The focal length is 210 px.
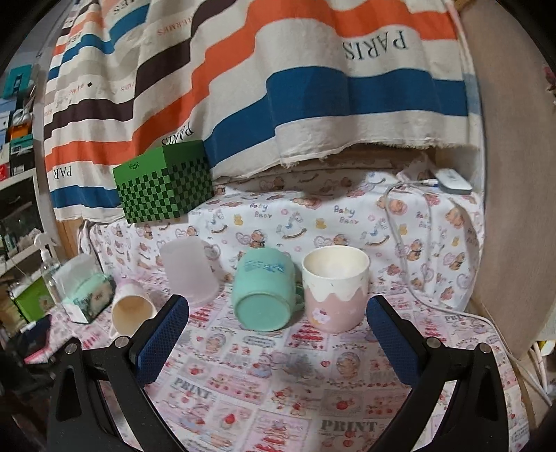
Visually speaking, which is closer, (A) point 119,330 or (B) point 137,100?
(A) point 119,330

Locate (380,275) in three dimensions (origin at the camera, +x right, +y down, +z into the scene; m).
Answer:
(0.174, 0.070, 0.332)

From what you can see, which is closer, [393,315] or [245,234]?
[393,315]

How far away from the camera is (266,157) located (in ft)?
1.057

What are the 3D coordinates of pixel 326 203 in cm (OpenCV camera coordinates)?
(7.1, -4.7, 30.9)

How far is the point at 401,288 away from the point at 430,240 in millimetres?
92

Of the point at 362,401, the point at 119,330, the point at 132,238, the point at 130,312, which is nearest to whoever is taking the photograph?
the point at 362,401

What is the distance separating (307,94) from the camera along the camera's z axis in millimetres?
198

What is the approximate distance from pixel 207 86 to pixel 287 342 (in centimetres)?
44.0

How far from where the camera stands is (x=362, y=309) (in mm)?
240

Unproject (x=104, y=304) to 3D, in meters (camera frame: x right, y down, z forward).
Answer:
(-0.387, 0.156, 0.338)

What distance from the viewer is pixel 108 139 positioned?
39.3 cm

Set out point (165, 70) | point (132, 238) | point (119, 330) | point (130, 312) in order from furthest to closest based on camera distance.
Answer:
point (132, 238), point (165, 70), point (130, 312), point (119, 330)

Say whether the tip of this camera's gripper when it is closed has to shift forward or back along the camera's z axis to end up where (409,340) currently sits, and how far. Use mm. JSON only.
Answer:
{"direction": "back", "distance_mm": 64}

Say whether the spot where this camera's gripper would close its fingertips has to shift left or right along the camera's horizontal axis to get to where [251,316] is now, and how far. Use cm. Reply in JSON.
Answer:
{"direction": "left", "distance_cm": 3.6}

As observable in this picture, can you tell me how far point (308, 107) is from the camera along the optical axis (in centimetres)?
20.3

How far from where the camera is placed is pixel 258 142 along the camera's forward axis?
1.028ft

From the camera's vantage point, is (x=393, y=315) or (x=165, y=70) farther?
(x=165, y=70)

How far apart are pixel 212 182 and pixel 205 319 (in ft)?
0.962

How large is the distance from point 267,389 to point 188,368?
4.23 inches

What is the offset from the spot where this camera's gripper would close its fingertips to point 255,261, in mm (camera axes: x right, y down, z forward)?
(-32, 0, 156)

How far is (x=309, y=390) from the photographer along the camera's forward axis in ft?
0.593

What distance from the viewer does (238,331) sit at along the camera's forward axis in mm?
281

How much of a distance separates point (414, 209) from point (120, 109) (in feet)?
2.376

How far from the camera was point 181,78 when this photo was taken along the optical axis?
13.26 inches

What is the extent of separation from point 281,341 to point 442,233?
29.4 cm

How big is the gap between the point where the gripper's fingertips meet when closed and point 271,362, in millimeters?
151
